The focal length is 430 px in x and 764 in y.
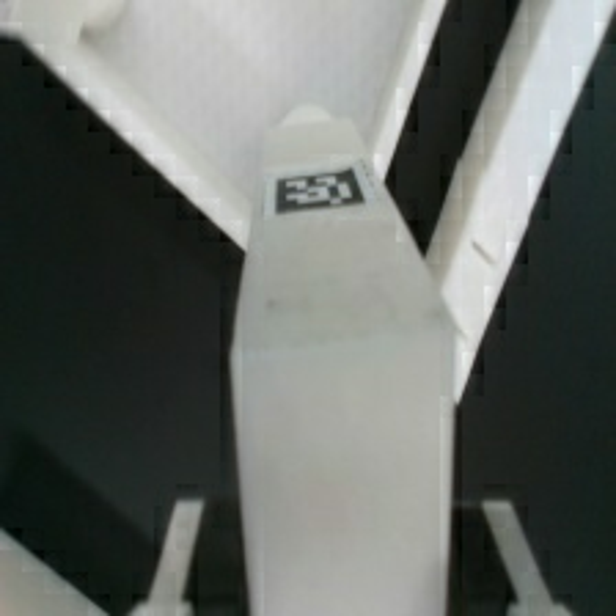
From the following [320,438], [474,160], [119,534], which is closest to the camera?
[320,438]

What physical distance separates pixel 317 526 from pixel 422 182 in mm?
148

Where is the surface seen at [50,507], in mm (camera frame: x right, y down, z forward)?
(-132, 58, 220)

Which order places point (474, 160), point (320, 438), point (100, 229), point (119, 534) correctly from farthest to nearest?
1. point (119, 534)
2. point (100, 229)
3. point (474, 160)
4. point (320, 438)

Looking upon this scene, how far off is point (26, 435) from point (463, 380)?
207 mm

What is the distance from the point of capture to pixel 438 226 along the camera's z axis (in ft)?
0.641

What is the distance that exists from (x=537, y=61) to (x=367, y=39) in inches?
2.60

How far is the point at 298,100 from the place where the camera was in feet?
0.622

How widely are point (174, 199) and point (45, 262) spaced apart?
63 mm

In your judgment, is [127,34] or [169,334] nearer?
[127,34]

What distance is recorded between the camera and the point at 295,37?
18.5cm

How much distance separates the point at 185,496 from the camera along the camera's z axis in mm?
220

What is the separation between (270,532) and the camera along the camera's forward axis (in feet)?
0.216

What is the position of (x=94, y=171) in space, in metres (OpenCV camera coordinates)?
(-0.097, -0.033, 0.195)

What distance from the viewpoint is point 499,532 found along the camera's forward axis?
8.1cm

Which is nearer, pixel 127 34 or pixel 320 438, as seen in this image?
pixel 320 438

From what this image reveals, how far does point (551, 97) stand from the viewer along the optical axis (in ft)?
0.540

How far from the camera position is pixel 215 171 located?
7.51 inches

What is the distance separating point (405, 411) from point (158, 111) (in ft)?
0.522

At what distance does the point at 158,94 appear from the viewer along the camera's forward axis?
0.618 ft

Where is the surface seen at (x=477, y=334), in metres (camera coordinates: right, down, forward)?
(0.067, 0.007, 0.178)

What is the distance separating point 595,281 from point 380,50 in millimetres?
119
